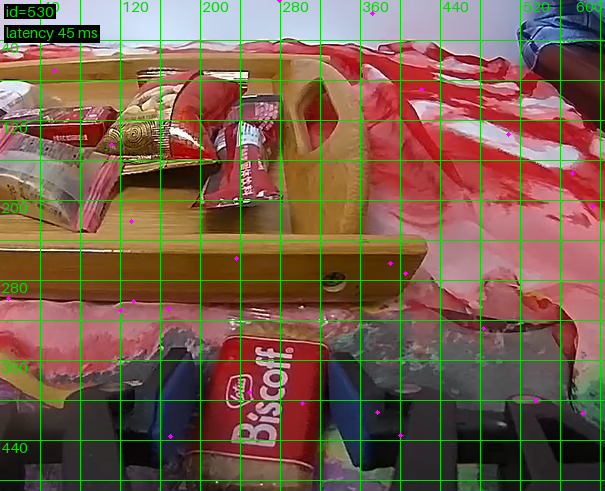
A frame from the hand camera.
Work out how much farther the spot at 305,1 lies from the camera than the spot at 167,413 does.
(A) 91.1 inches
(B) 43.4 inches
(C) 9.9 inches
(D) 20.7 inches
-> (D)
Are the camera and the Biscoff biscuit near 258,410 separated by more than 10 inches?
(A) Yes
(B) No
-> (B)
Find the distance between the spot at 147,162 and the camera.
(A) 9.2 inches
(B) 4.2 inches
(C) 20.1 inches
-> (A)
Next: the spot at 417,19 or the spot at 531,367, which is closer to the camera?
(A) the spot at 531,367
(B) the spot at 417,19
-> (A)
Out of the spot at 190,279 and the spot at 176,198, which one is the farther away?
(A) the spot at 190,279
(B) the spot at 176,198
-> (B)
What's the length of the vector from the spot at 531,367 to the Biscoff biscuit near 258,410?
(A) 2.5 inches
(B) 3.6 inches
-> (B)
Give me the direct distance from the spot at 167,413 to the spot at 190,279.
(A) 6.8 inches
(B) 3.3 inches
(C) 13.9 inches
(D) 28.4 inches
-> (B)
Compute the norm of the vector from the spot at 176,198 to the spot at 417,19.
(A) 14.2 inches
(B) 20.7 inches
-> (B)
